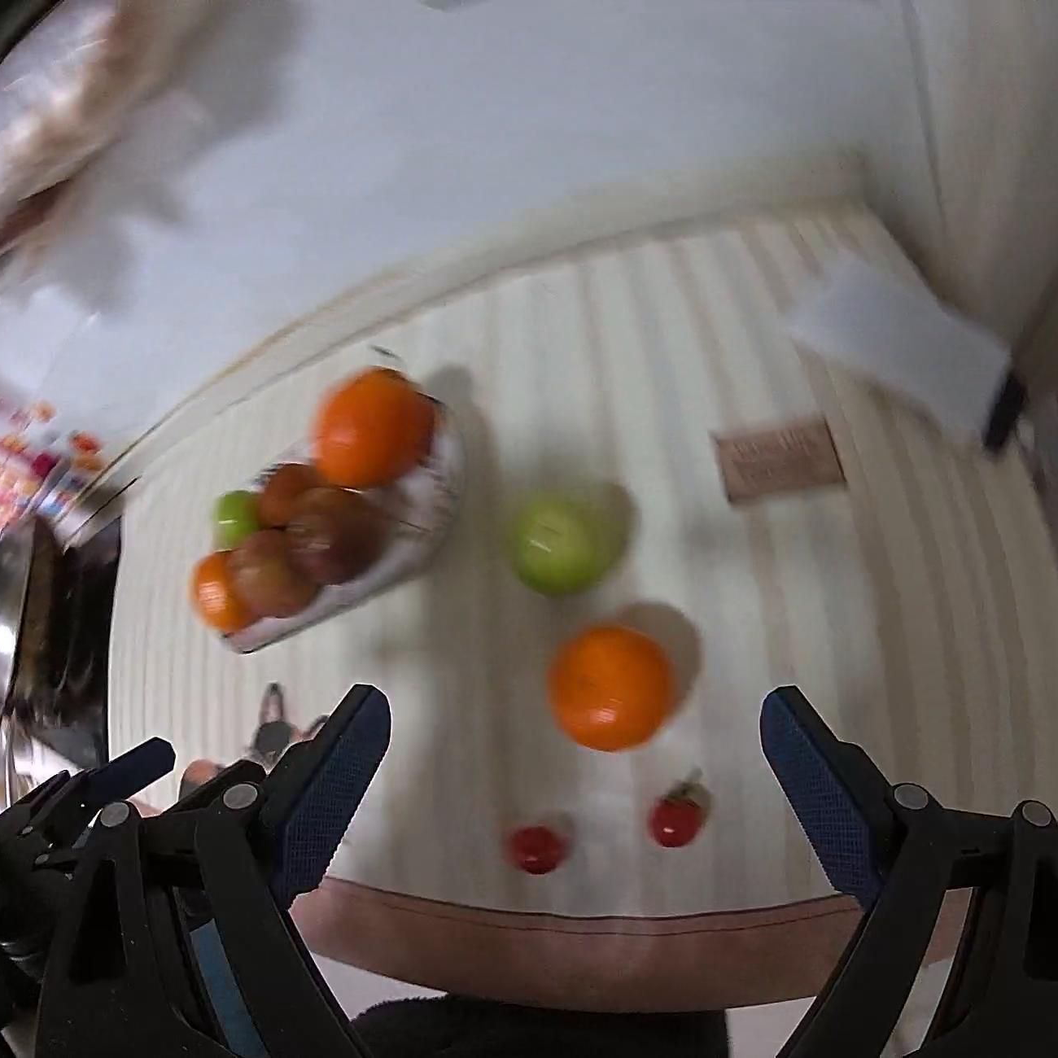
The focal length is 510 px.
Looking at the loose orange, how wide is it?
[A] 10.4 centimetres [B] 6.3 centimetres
[B]
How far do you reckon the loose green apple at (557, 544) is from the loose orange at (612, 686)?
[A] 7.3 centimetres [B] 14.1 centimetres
[A]
